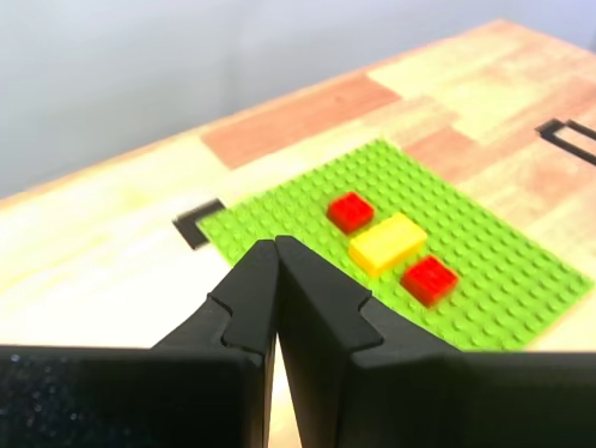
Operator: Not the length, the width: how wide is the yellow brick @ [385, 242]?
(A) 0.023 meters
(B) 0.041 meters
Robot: B
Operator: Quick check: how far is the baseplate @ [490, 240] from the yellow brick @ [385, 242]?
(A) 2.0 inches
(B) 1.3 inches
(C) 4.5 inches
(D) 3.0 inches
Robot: C
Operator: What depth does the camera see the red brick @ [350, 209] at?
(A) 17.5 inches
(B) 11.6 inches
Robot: A
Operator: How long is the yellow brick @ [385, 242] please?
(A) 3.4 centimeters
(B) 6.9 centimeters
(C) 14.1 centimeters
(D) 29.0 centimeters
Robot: B
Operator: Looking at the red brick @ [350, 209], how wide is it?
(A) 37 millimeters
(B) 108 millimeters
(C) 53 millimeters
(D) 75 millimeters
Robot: A
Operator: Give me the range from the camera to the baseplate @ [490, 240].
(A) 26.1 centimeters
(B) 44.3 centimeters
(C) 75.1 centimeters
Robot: B
